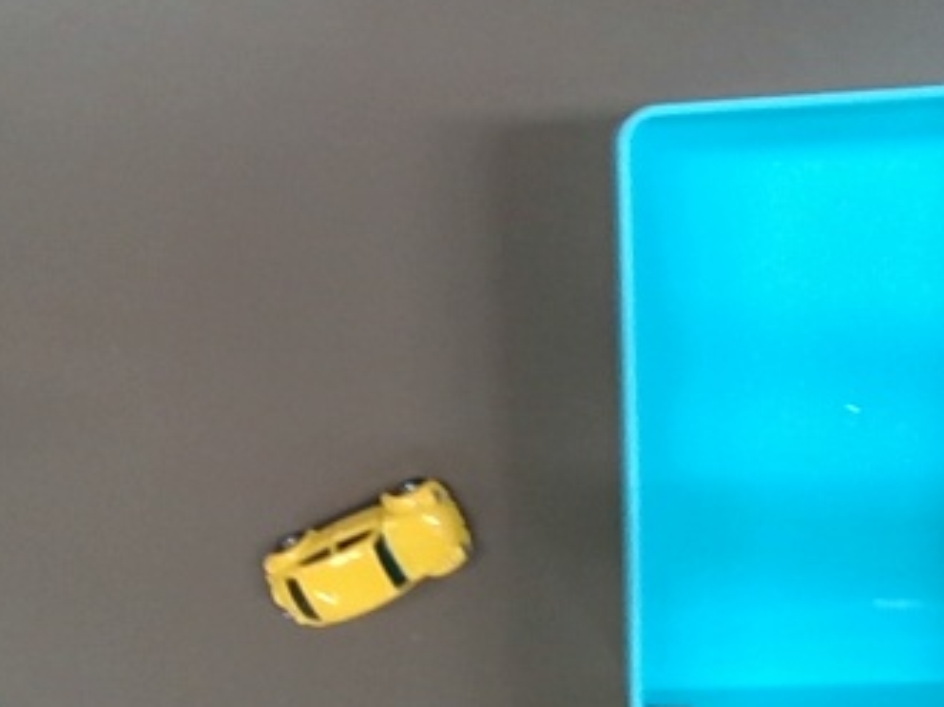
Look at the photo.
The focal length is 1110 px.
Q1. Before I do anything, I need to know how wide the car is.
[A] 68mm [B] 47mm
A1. B

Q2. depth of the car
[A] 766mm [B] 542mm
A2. B

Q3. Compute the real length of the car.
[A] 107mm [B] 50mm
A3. A

